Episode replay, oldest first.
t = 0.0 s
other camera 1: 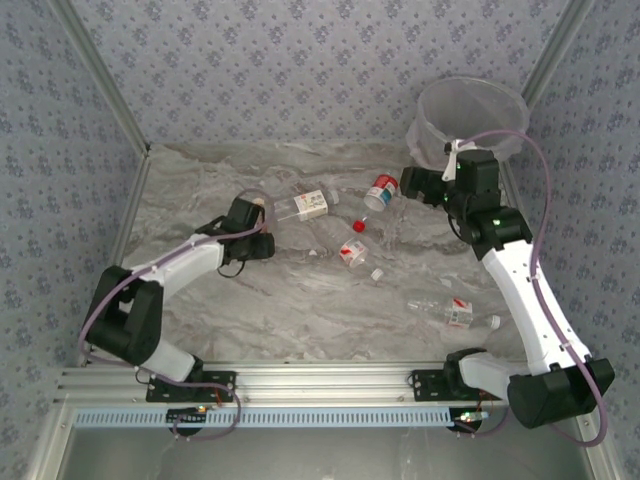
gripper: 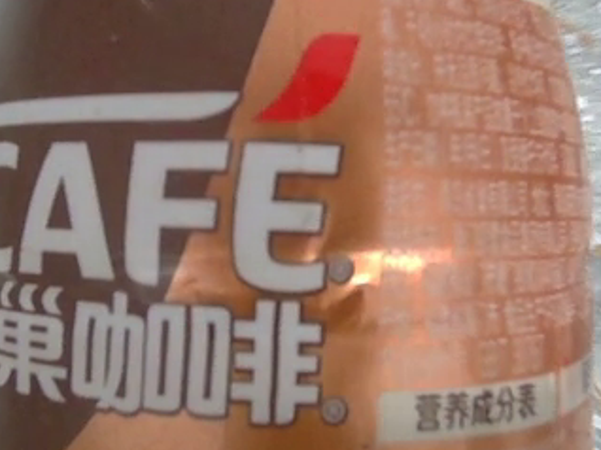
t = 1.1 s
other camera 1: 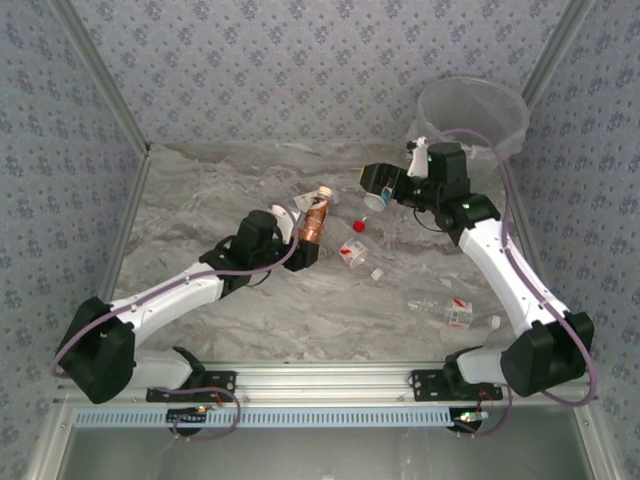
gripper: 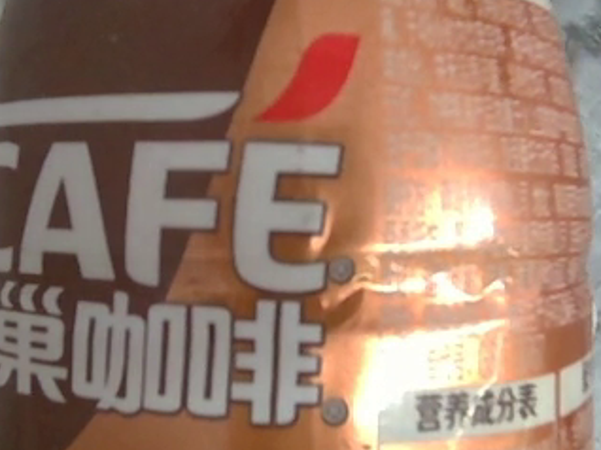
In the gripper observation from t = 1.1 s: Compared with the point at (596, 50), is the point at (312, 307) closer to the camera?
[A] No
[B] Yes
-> B
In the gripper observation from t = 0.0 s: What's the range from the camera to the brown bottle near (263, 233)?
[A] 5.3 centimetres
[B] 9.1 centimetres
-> A
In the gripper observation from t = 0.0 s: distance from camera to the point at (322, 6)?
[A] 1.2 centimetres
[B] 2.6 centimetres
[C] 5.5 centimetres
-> C
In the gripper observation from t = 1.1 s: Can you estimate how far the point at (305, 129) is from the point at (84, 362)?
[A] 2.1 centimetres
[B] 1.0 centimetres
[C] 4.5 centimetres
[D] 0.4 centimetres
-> A
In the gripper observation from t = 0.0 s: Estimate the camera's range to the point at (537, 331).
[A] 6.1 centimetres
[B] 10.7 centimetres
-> A
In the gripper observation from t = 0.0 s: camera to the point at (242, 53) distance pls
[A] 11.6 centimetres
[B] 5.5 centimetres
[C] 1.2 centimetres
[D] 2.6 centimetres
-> B
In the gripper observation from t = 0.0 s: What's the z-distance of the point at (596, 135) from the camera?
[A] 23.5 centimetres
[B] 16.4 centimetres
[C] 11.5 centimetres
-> B
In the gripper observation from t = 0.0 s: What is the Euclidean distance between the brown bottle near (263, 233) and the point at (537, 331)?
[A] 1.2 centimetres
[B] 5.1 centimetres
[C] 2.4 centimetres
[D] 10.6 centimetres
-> C
